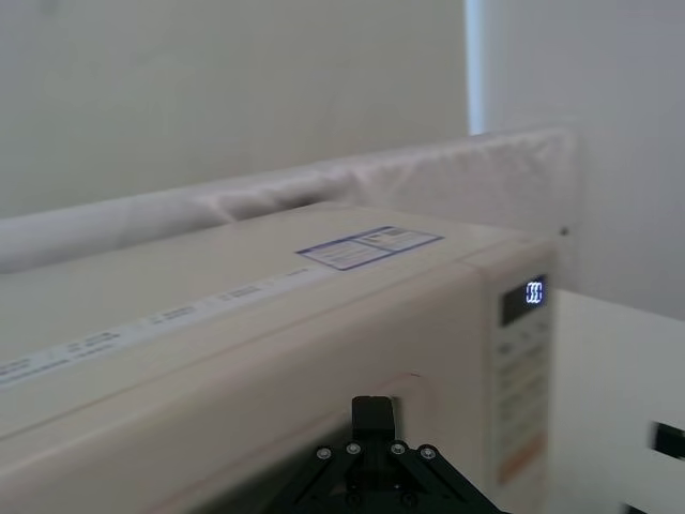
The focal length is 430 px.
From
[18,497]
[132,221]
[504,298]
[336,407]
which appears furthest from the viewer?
[132,221]

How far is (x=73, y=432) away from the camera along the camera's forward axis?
0.142m

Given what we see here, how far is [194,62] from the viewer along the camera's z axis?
52.6 cm

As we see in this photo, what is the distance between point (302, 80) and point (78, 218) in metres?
0.372

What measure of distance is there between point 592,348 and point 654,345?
8.3 cm

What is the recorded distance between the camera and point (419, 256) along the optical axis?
0.907 ft

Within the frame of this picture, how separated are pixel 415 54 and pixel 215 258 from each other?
23.93 inches

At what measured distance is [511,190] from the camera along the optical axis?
0.744 m

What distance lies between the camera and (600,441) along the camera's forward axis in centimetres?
43.5

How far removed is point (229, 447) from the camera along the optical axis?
0.558 feet

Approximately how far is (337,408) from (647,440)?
404 mm

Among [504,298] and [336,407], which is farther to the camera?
[504,298]

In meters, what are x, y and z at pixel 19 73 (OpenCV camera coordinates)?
(-0.331, -0.186, 0.426)

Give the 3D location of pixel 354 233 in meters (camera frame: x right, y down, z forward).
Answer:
(0.007, -0.019, 0.350)

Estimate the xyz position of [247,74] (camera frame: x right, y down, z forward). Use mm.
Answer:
(-133, -246, 570)

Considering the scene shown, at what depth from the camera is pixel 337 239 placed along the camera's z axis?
13.38 inches

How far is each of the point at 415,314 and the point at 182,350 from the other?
115 mm

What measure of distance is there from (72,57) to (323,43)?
33.6 centimetres

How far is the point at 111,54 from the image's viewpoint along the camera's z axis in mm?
470

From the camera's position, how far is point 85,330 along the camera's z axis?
0.221 m

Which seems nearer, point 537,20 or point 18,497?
point 18,497

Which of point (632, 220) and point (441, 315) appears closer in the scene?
point (441, 315)

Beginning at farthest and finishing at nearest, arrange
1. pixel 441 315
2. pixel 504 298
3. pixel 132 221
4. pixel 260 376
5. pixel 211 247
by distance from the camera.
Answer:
pixel 132 221 > pixel 211 247 > pixel 504 298 > pixel 441 315 > pixel 260 376
